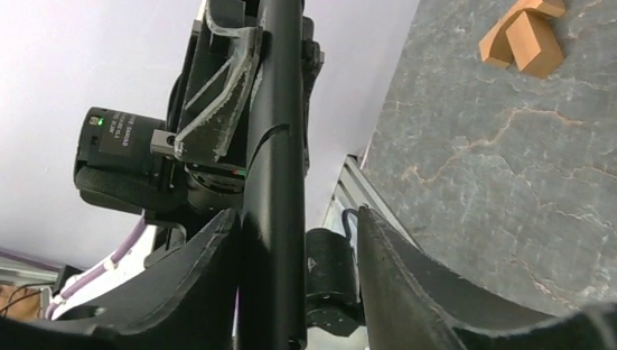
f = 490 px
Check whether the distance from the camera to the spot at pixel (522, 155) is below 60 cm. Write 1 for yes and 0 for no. 1
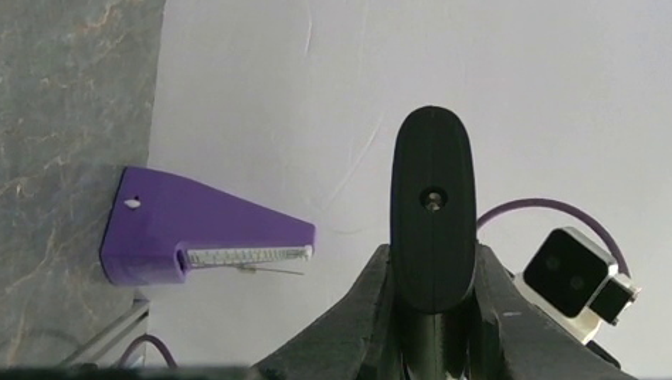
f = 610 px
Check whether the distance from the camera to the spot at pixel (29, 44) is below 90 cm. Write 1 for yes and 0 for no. 1
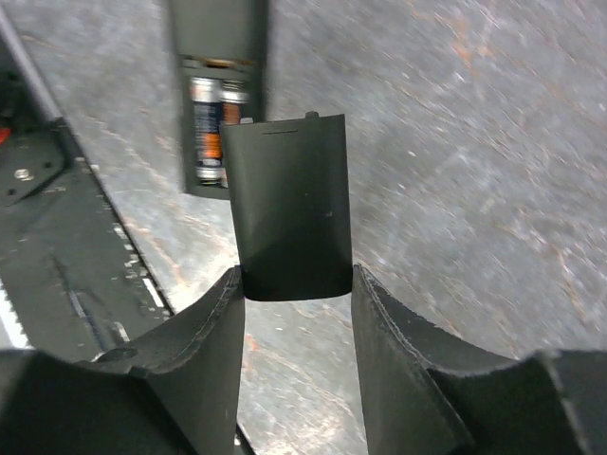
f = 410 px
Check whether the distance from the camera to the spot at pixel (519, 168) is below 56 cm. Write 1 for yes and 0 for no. 1
